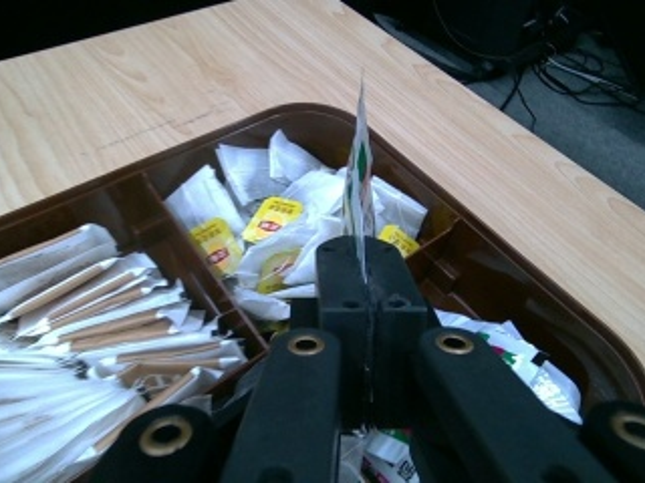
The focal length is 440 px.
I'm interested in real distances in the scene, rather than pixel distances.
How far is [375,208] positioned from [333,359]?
0.187m

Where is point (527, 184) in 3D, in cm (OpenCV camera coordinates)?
(16.0, -4.5, 34.4)

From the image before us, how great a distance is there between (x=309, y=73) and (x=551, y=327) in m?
0.300

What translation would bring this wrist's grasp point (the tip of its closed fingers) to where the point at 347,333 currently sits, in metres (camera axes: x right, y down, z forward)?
(-0.003, 0.008, -0.032)

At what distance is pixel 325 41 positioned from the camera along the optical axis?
0.441 meters

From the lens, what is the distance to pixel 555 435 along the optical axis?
52 millimetres

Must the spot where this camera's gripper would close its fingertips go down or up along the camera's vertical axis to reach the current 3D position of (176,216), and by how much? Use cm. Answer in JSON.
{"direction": "up", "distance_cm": 2.3}

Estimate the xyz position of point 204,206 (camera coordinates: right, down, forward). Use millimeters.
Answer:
(-66, -20, 246)

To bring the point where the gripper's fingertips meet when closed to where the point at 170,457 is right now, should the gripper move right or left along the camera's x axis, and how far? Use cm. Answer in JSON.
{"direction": "left", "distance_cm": 2.6}

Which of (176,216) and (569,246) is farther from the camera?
(569,246)

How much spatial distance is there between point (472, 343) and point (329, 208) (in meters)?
0.175

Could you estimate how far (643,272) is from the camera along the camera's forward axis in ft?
0.987

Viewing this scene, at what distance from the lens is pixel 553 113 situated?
149.5 centimetres

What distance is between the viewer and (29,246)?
0.712ft

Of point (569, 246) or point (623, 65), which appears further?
point (623, 65)

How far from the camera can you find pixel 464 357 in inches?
2.71

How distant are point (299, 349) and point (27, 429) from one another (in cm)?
15.0

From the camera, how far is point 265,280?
22.3cm

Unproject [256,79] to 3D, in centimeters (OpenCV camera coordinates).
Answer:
(-5.9, -14.6, 39.3)

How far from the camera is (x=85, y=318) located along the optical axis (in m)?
0.206

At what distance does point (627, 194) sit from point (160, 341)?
148.2 centimetres

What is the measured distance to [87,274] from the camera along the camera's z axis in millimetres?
216

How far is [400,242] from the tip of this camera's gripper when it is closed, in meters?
0.149

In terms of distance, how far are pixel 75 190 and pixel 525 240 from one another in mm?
284

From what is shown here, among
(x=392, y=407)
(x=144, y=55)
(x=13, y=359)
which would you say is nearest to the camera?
(x=392, y=407)

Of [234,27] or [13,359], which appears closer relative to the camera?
[13,359]

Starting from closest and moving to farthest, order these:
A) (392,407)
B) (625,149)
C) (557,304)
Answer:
(392,407)
(557,304)
(625,149)
